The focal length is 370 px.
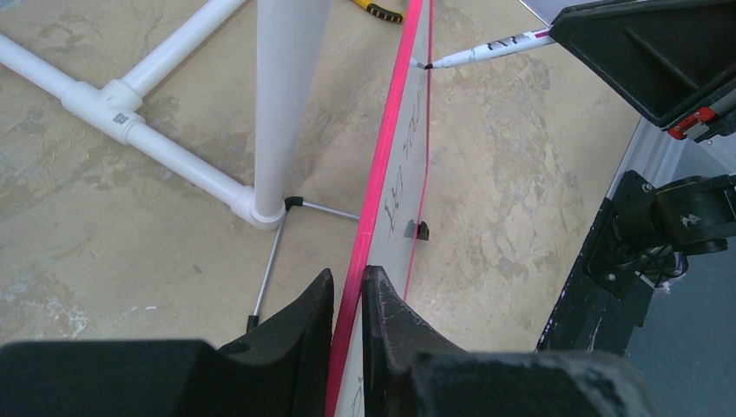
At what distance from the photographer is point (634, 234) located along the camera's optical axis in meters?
0.506

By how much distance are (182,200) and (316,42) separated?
307mm

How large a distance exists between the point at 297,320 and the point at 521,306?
17.28 inches

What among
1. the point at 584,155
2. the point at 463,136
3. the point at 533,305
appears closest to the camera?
the point at 533,305

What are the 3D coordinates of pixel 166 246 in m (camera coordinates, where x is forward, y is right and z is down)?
(0.373, -0.209, 0.035)

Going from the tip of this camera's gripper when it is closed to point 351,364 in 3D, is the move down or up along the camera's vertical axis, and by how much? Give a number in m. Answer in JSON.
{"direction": "down", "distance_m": 0.032}

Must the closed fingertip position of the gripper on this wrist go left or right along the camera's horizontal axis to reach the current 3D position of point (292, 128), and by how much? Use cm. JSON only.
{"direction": "left", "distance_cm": 3.6}

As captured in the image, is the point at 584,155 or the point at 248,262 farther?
the point at 584,155

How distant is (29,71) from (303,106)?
351 mm

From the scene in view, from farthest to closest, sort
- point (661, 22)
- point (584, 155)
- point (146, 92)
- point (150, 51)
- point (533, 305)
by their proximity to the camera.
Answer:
point (584, 155)
point (533, 305)
point (150, 51)
point (146, 92)
point (661, 22)

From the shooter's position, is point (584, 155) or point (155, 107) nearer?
point (155, 107)

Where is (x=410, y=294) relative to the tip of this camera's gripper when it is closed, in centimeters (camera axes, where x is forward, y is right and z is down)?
(28.4, 5.0, 7.1)

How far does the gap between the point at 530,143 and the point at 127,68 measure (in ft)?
1.717

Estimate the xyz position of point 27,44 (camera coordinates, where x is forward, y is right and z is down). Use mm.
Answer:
(385, -361, -174)

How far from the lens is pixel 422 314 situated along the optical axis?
0.430 metres

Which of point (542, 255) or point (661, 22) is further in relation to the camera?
point (542, 255)

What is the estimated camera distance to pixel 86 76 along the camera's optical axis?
1.291 ft

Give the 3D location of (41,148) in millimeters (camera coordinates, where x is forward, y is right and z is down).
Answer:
(364, -329, -63)

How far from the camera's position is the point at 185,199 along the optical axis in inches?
15.33

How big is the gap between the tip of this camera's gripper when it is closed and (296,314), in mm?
53

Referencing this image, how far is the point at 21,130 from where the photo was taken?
36.3 centimetres

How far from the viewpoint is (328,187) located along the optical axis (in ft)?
1.436

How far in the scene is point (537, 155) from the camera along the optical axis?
21.34 inches

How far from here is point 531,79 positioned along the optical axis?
1.896 feet

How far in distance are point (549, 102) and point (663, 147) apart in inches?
8.68

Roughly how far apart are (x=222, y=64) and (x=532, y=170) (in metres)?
0.432

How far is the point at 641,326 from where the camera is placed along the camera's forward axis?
1.663 feet
